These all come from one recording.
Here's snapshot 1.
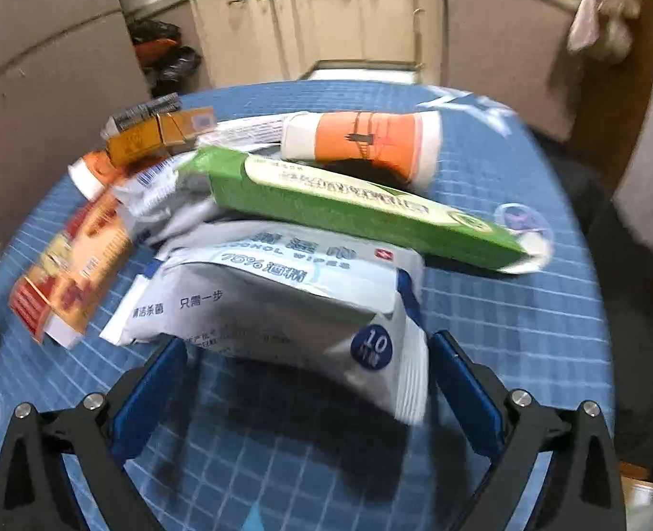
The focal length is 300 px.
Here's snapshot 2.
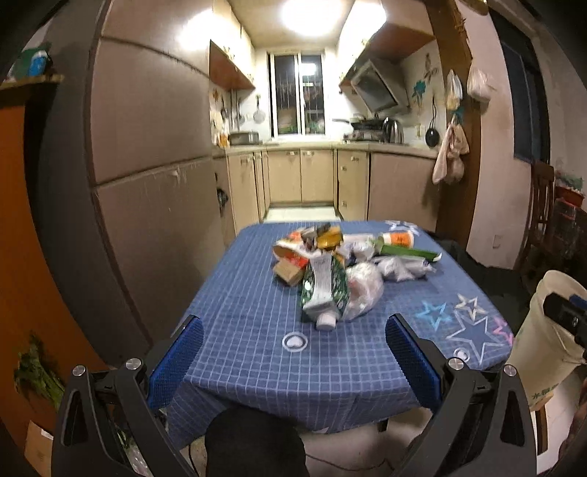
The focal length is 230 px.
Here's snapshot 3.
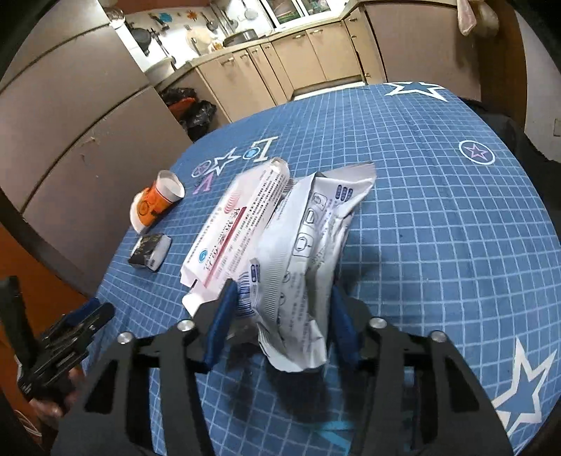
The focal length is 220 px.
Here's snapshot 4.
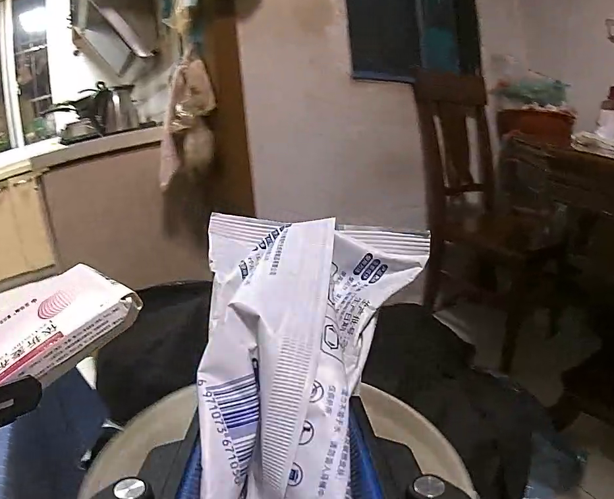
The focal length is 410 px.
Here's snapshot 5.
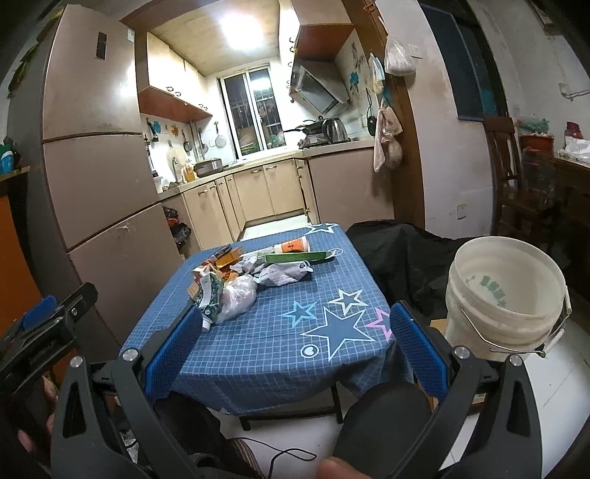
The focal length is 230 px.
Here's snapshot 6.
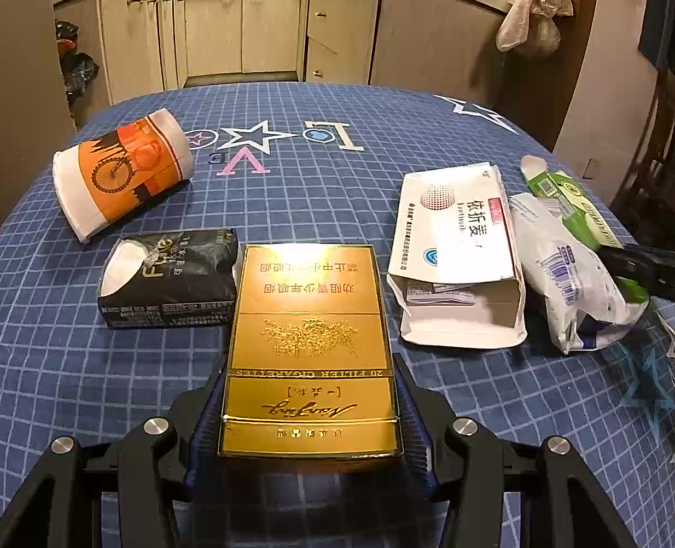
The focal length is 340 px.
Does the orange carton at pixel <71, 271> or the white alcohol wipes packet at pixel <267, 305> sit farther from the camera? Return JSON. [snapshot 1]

{"estimate": "orange carton"}

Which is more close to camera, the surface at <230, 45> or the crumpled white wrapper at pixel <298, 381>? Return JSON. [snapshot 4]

{"estimate": "crumpled white wrapper at pixel <298, 381>"}

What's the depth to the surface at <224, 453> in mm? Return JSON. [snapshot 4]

{"estimate_mm": 90}

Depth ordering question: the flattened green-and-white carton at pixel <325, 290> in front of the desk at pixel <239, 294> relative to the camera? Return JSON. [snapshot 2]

{"estimate": true}

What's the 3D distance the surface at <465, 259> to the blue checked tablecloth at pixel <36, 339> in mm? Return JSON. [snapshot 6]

{"estimate_mm": 215}

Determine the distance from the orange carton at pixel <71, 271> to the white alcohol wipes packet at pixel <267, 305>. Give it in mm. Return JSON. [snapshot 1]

{"estimate_mm": 146}

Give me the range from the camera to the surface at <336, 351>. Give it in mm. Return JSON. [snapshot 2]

{"estimate_mm": 281}

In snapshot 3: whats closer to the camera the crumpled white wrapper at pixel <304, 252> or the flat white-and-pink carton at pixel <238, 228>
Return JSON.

{"estimate": "crumpled white wrapper"}

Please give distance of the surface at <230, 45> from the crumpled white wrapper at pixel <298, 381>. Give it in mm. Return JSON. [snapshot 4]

{"estimate_mm": 1029}

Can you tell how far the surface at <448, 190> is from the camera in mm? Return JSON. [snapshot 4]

{"estimate_mm": 1352}

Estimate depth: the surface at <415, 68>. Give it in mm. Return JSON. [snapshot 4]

{"estimate_mm": 1289}

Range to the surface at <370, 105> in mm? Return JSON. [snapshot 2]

{"estimate_mm": 1961}

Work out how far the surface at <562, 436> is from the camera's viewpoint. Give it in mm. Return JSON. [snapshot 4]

{"estimate_mm": 820}

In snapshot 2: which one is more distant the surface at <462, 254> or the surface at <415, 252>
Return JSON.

{"estimate": "surface at <462, 254>"}

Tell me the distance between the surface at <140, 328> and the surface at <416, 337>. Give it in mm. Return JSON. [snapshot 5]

{"estimate_mm": 594}

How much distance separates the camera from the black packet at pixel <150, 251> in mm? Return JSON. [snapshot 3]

{"estimate_mm": 209}

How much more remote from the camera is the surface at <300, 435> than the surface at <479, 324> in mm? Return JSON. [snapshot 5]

{"estimate_mm": 329}

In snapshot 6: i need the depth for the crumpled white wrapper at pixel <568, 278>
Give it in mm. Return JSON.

{"estimate_mm": 140}

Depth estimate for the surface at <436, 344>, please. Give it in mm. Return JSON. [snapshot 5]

{"estimate_mm": 73}

